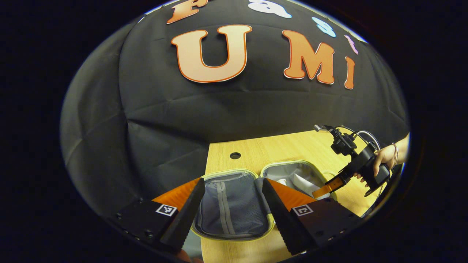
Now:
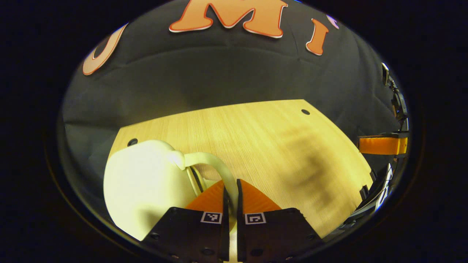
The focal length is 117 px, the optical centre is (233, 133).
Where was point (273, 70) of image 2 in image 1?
[326, 106]
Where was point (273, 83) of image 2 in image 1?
[326, 115]
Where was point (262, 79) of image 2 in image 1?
[320, 113]
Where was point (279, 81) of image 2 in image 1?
[329, 113]
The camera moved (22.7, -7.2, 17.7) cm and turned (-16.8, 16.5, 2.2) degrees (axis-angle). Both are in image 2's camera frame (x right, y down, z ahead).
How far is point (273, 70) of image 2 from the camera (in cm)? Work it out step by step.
Same point in image 1: (326, 106)
Lens distortion: too large to triangulate
Depth by eye ≈ 40.9 cm
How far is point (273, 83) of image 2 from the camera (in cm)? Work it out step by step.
Same point in image 1: (326, 115)
Lens distortion: too large to triangulate
Depth by eye ≈ 46.3 cm
